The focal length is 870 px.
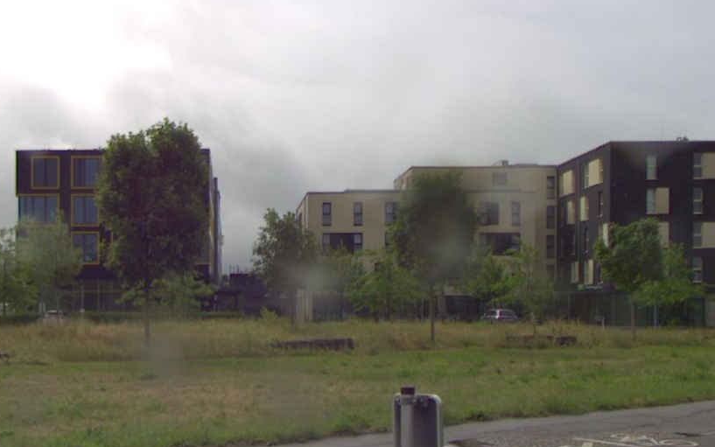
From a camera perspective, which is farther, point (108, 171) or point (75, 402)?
point (108, 171)

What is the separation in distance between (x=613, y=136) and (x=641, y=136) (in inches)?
88.8

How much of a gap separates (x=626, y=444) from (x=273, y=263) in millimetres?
36631

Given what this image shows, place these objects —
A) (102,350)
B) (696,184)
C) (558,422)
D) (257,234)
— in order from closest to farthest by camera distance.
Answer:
(558,422) < (102,350) < (257,234) < (696,184)

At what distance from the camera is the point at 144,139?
1056 inches

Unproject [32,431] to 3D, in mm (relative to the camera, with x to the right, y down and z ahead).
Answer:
(-3423, 2112, 8657)

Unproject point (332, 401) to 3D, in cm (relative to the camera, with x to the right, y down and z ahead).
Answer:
(-34, 231, 1171)

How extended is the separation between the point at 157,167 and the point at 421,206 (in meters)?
11.1

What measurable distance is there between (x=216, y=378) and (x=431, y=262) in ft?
59.0

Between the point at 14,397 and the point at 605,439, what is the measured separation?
27.0ft

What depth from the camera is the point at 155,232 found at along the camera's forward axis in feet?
84.1

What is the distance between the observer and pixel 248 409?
36.9ft

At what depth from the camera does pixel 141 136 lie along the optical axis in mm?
25030

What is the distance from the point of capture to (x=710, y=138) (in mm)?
86146

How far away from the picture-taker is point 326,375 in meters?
18.2

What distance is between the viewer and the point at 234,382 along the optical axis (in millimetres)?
15651

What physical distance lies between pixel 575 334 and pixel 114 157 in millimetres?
21560

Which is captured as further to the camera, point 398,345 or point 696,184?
point 696,184

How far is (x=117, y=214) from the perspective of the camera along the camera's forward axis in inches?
1031

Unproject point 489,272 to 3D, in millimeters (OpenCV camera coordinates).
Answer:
(10685, 4088, 76072)

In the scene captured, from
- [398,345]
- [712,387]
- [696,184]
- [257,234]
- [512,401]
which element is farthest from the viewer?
[696,184]

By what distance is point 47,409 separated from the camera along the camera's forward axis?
10703 mm

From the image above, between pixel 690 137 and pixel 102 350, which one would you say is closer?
pixel 102 350
